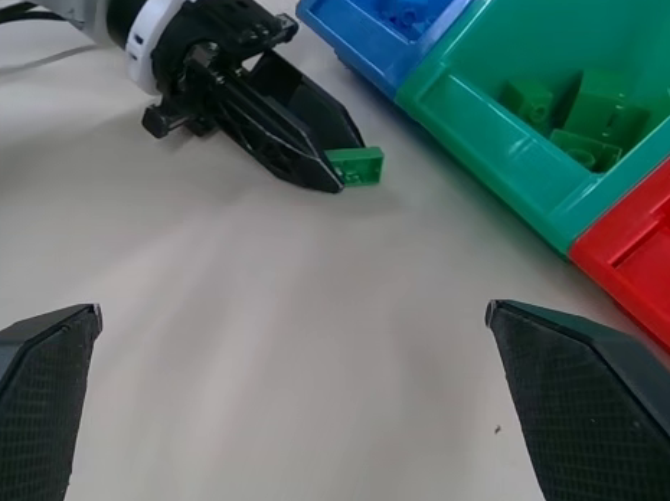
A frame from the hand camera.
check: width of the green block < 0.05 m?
yes
